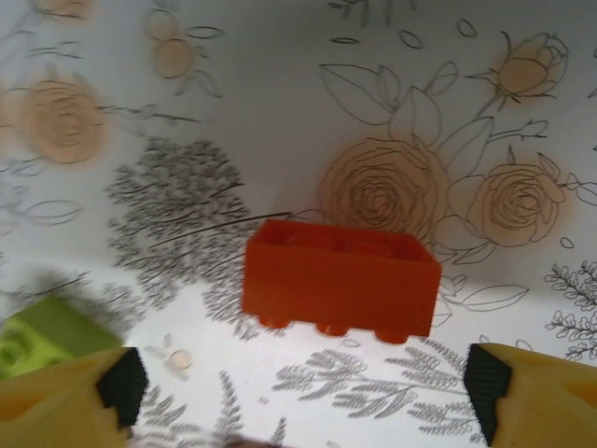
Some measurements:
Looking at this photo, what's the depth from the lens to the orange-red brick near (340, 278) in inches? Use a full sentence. The range from the camera to the orange-red brick near (340, 278) is 3.4 inches.
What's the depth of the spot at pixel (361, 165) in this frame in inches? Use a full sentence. Along the camera's viewing axis, the spot at pixel (361, 165) is 4.4 inches out.
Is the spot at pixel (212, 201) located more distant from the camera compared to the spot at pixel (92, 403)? yep
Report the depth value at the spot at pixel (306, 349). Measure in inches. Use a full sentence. The spot at pixel (306, 349) appears at a camera distance of 5.0 inches.
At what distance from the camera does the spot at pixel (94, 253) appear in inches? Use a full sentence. In this image, the depth of the spot at pixel (94, 253) is roughly 5.0 inches.
